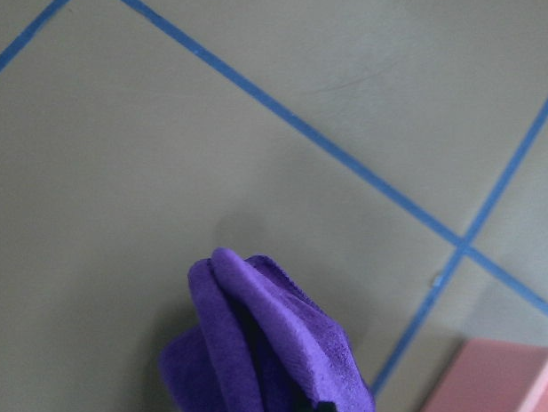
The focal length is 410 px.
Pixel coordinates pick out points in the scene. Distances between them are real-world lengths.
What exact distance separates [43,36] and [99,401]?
11.39 inches

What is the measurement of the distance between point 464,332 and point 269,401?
0.799 ft

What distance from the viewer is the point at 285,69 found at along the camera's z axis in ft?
1.172

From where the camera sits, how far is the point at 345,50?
0.367m

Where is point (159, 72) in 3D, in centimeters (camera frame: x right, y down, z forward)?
(-9.5, -11.1, 34.3)

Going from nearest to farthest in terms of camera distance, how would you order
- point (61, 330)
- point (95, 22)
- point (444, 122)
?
point (61, 330)
point (95, 22)
point (444, 122)

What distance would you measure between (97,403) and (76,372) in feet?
0.091

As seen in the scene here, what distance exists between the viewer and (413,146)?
1.194 feet

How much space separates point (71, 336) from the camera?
0.310 metres

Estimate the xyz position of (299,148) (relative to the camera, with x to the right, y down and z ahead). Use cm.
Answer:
(2.2, -4.9, 35.1)

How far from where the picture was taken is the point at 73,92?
1.088ft

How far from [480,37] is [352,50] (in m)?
0.130

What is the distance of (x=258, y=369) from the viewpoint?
0.181 meters

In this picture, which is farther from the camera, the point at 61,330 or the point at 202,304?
the point at 61,330

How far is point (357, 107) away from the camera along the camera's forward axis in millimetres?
362

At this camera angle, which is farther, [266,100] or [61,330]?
[266,100]

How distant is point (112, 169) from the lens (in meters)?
0.328

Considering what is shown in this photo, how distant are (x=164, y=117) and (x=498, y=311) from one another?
33.0 centimetres

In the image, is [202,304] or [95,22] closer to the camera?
[202,304]

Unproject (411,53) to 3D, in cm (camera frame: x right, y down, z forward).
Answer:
(12.7, -14.0, 37.5)

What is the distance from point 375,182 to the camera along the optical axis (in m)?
0.356

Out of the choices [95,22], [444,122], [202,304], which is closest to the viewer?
[202,304]

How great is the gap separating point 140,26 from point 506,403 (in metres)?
0.392
